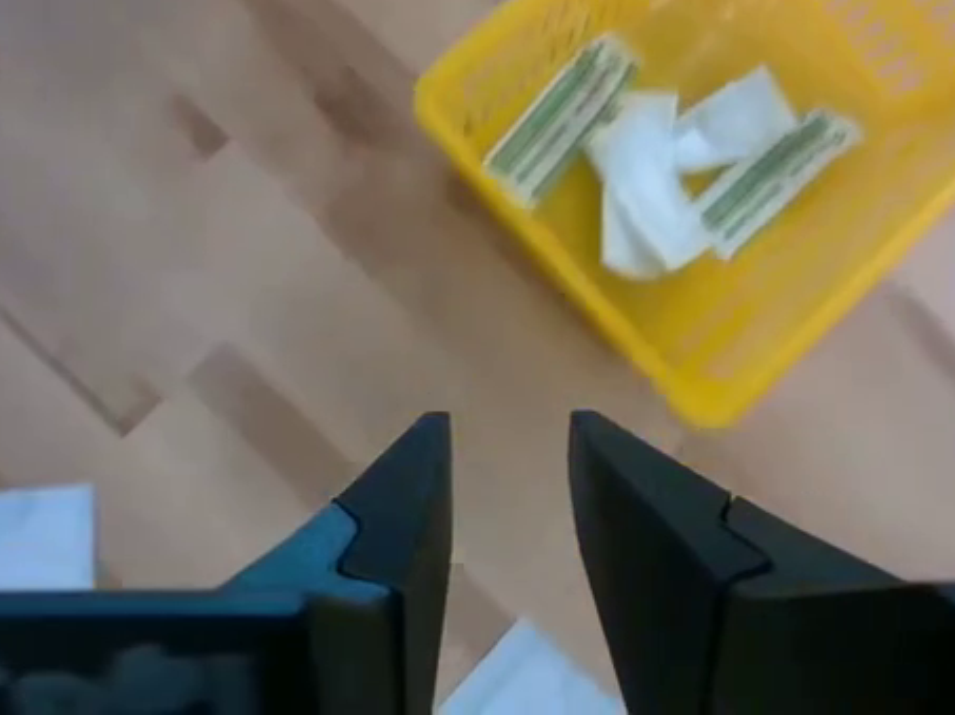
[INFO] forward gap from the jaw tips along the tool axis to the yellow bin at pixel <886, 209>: 9 centimeters
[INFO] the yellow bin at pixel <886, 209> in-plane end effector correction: 11 centimeters to the right / 2 centimeters up
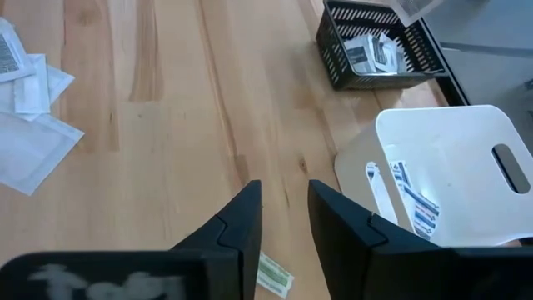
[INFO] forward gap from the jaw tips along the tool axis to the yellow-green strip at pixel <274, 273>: 9 centimeters
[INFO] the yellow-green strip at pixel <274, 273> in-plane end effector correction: 0 centimeters to the left / 13 centimeters down
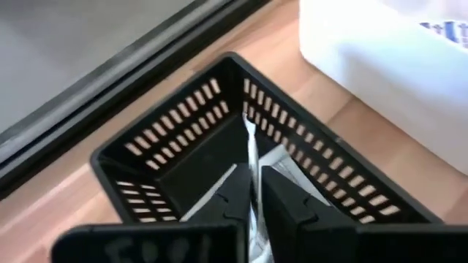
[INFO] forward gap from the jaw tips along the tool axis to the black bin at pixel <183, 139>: 7 centimeters
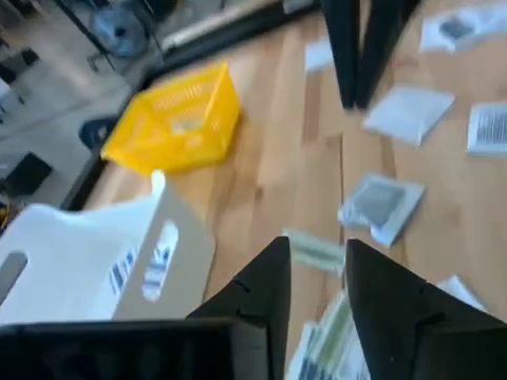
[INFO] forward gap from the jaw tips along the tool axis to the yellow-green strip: 13 centimeters
